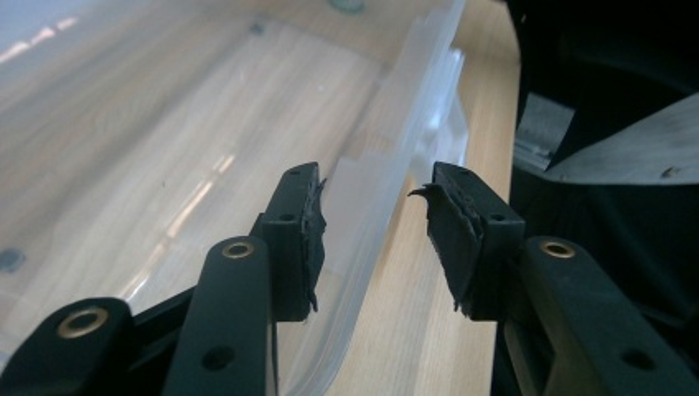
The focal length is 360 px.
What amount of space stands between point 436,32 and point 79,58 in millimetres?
251

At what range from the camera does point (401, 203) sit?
0.812 feet

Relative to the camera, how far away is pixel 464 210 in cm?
8.8

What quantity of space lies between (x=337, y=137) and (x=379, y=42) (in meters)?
0.148

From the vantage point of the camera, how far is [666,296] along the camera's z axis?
21.8 cm

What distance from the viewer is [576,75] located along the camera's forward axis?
15.26 inches

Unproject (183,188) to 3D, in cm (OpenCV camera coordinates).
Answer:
(-10.1, -0.6, 21.6)

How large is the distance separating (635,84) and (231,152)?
39.7 cm

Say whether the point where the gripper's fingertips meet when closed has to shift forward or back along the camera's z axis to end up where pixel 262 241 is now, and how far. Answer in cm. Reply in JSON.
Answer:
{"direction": "back", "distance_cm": 3.5}

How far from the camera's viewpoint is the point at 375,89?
0.310m

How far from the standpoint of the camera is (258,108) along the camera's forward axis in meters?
0.268

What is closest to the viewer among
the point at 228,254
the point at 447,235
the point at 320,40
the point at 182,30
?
the point at 228,254

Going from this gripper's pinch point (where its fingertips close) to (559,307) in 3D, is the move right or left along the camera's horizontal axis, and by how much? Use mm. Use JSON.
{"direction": "right", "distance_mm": 24}

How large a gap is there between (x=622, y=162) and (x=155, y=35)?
0.416 metres

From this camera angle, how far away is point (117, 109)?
0.784 ft

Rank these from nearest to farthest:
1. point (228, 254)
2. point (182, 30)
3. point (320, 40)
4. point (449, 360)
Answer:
point (228, 254) → point (449, 360) → point (182, 30) → point (320, 40)

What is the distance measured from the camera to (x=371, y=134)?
0.911 ft

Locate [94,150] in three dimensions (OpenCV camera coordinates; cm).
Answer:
(-15.7, -2.9, 21.8)

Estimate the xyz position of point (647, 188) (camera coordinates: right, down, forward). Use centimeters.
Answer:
(22.8, -0.7, 27.2)

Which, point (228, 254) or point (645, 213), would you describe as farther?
point (645, 213)

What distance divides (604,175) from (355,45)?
0.260 m

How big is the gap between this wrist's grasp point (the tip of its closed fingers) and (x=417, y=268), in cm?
12.3

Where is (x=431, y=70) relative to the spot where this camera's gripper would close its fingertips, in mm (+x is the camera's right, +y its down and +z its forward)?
(29, -63, 58)

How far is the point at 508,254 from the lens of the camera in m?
0.079

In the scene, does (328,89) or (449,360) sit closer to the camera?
(449,360)

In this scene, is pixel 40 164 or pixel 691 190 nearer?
pixel 40 164

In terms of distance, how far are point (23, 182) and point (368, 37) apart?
0.976ft
